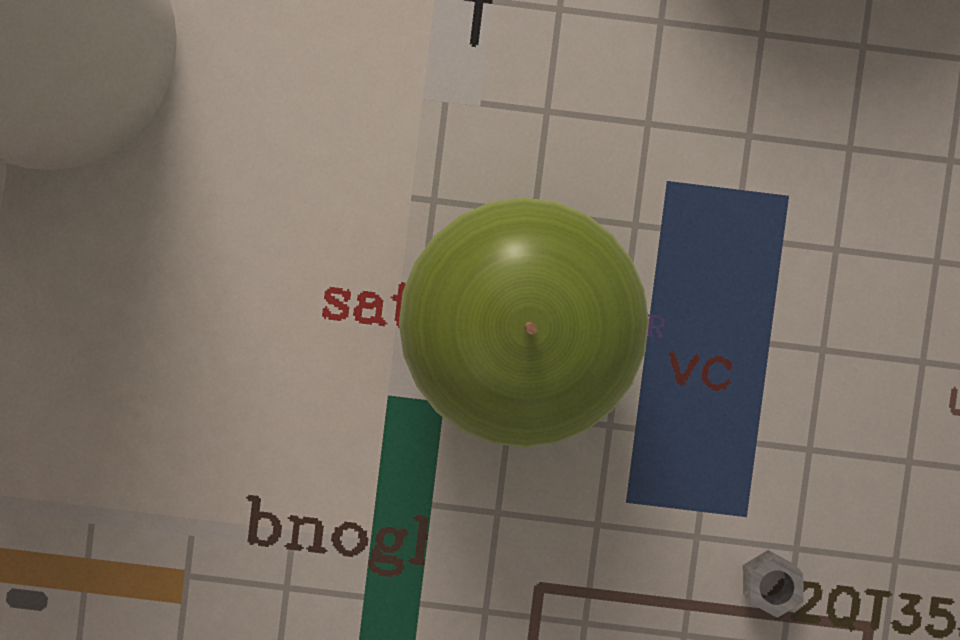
Could you work out the distance between the point at (x=467, y=286) and the nut at (x=781, y=598)? Roughly is fine.
Straight line: 0.15 m.

From the camera's viewpoint, is the point at (x=436, y=298) closer in than the nut at (x=781, y=598)? Answer yes or no.
Yes

Answer this for the image: the point at (x=770, y=493) closer to the camera than the point at (x=431, y=367)? Answer yes or no.
No

Quick one: depth of the point at (x=467, y=286)? Roughly is fine.
0.22 m or so.

Could you tell me how far apart the point at (x=19, y=175) and the point at (x=30, y=554) really are? Roughly is fine.
Roughly 0.12 m.

Could you work out the distance between the point at (x=431, y=367) and the point at (x=436, y=298)? Roughly is fine.
Just about 0.02 m.

How far is the point at (x=89, y=134) from where the picture was taken? Roughly is fine.
0.26 m, roughly.

For this image, determine the depth of the point at (x=30, y=554). Roughly is fine.
0.29 m from the camera.

